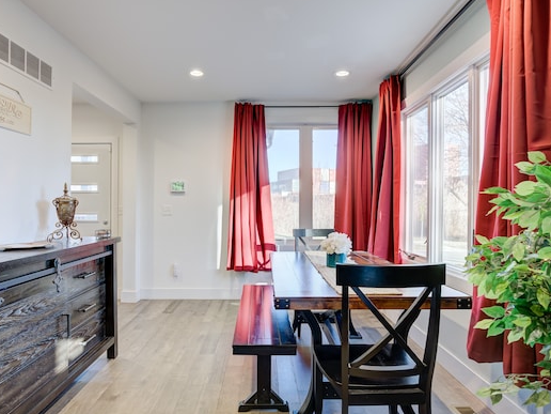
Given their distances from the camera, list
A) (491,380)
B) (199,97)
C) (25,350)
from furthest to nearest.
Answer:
1. (199,97)
2. (491,380)
3. (25,350)

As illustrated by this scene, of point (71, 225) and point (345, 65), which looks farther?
point (345, 65)

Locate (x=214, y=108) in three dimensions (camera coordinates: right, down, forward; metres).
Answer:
(-0.81, -1.28, 4.64)

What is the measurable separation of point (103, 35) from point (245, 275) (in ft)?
10.2

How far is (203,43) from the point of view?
9.71ft

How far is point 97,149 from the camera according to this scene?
4591 millimetres

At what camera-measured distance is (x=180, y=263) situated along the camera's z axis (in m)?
4.64

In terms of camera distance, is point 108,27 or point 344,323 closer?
point 344,323

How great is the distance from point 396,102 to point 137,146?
3.09 metres

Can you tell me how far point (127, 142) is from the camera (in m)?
4.44

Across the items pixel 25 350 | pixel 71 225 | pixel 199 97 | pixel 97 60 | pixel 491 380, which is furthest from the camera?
pixel 199 97

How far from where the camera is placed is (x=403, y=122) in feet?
12.3

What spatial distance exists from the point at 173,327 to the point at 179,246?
4.34 feet

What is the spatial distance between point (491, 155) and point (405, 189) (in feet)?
5.82

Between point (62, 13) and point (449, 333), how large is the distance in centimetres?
361

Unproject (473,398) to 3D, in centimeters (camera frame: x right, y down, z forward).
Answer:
(124, 121, 231)

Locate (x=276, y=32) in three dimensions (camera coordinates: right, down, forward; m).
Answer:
(0.00, -1.35, 2.79)

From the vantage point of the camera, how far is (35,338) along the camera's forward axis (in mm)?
1840

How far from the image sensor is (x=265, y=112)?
4670 millimetres

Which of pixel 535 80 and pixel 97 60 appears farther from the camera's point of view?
pixel 97 60

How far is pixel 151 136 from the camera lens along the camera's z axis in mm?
4616

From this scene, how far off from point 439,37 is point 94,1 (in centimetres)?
253

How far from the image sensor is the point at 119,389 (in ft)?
7.59
